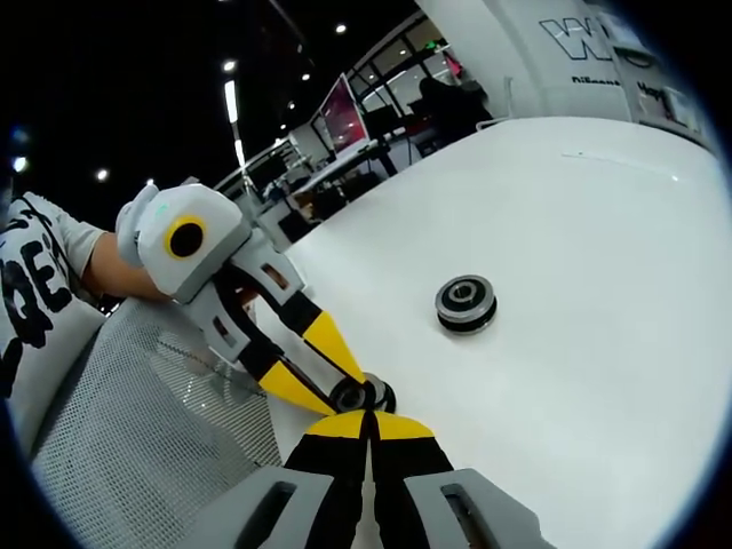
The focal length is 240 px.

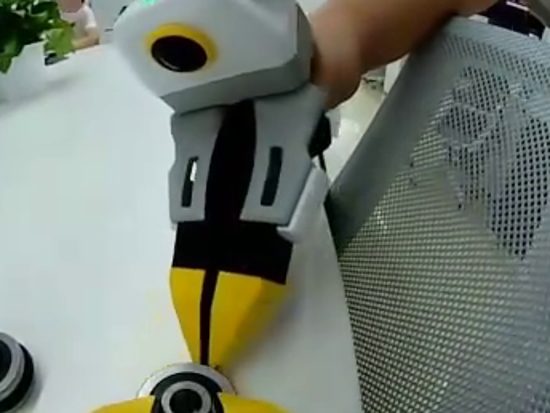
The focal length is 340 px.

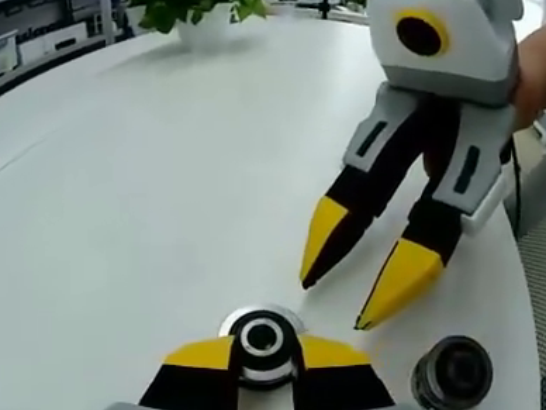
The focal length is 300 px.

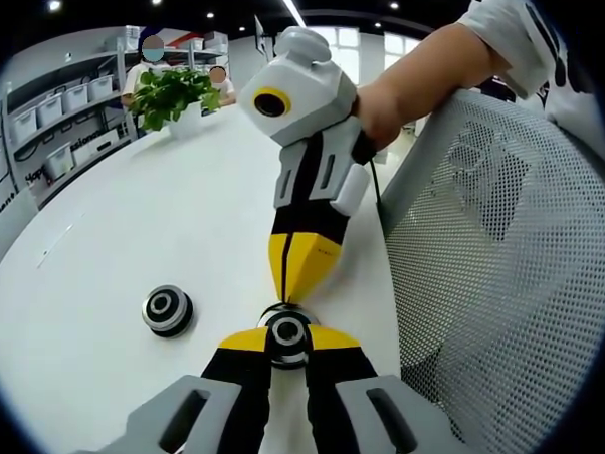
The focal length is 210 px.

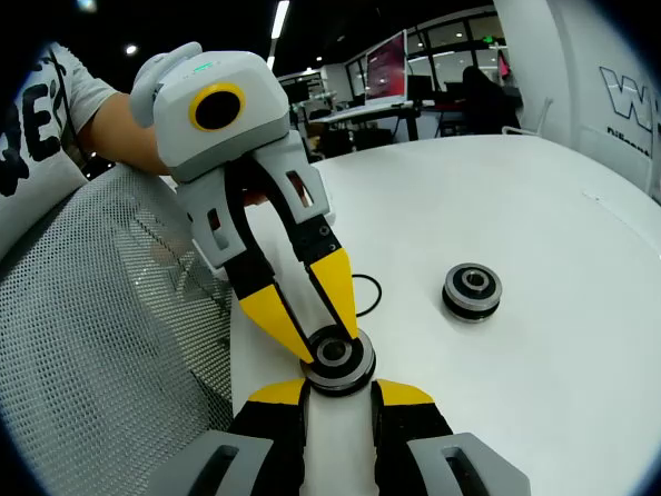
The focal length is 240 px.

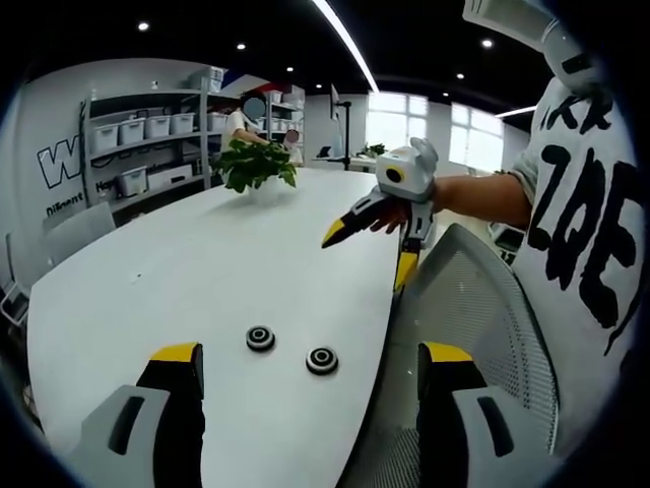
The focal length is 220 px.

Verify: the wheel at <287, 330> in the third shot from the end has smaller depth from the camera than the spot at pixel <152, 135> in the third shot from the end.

yes

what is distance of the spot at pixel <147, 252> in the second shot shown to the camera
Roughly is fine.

205mm

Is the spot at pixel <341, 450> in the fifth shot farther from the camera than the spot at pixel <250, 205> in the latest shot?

no

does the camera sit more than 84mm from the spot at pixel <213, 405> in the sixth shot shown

yes

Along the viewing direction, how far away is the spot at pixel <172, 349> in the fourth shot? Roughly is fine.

117mm

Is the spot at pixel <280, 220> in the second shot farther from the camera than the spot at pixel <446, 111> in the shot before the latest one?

no

